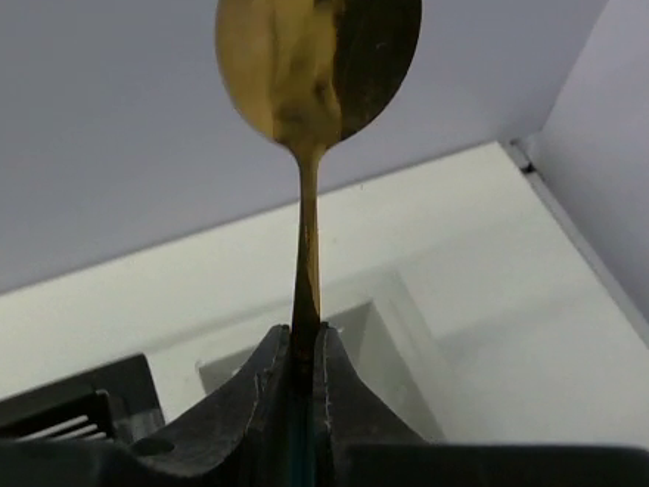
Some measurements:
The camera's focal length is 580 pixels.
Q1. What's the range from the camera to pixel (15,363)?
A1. Estimated at 34 cm.

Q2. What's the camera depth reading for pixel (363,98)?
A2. Pixel (363,98) sits about 13 cm away.

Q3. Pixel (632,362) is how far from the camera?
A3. Maybe 37 cm.

